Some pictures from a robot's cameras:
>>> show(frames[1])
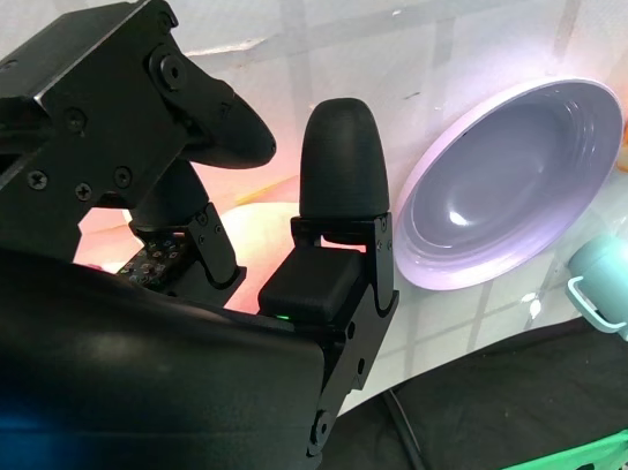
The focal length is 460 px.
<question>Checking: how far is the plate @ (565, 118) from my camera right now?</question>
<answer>About 31.2 centimetres</answer>
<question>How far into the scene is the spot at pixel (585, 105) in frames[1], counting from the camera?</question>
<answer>About 29.7 centimetres</answer>
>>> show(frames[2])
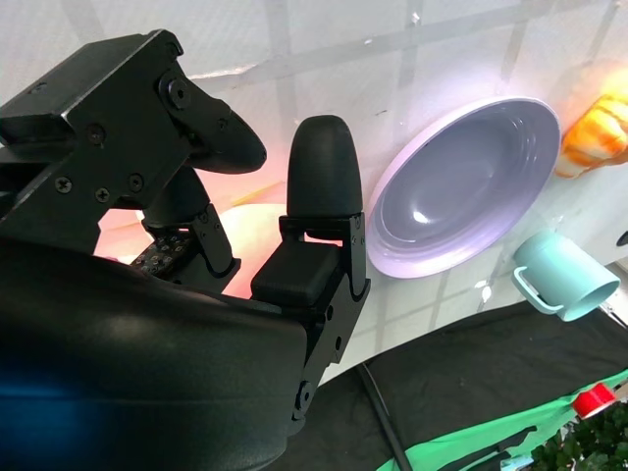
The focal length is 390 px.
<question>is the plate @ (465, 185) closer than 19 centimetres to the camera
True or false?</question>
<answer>False</answer>
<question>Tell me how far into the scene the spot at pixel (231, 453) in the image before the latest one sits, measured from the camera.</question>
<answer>About 7.4 centimetres</answer>
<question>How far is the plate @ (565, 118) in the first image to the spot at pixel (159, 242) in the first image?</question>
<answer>About 29.6 centimetres</answer>
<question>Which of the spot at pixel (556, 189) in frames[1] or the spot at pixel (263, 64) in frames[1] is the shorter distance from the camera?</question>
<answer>The spot at pixel (263, 64) in frames[1]</answer>
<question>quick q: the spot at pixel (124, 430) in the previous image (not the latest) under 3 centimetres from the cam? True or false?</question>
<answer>False</answer>
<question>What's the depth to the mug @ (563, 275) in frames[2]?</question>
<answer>About 44.5 centimetres</answer>
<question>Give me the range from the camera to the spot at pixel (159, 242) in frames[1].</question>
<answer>About 13.5 centimetres</answer>
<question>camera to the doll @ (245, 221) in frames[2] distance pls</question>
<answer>About 28.0 centimetres</answer>
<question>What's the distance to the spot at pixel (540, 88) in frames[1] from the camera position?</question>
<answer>About 28.0 centimetres</answer>
